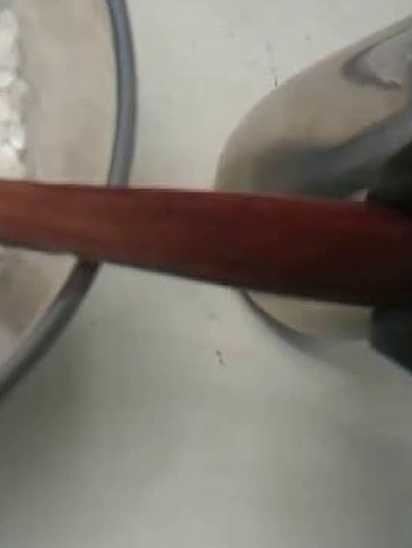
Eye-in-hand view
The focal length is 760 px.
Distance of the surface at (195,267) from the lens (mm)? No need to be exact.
Roughly 102 mm.
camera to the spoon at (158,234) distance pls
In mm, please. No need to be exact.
Roughly 100 mm.
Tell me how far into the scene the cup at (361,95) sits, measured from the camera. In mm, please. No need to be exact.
Roughly 169 mm.
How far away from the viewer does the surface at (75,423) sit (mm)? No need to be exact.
Roughly 166 mm.
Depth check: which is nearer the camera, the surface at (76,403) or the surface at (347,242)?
The surface at (347,242).
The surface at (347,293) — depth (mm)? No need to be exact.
Roughly 104 mm.
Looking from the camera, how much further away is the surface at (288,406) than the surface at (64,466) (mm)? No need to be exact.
Roughly 51 mm.
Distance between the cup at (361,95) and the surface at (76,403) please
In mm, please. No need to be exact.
Roughly 93 mm.
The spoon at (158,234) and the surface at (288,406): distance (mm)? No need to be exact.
Roughly 124 mm.
